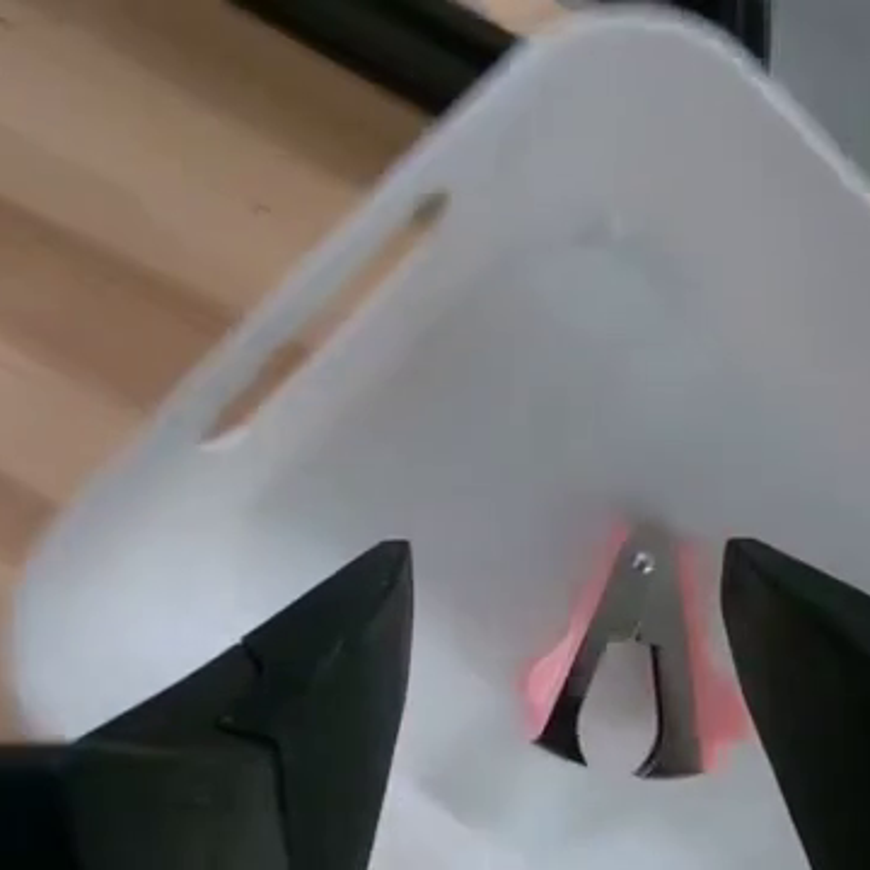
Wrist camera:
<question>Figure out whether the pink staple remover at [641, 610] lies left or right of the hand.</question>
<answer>Right.</answer>
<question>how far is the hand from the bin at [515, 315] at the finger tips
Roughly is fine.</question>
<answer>About 89 mm.</answer>
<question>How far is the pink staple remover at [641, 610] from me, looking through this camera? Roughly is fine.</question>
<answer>About 186 mm.</answer>
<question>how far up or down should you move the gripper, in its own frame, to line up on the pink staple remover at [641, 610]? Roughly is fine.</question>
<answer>Down by 49 mm.</answer>
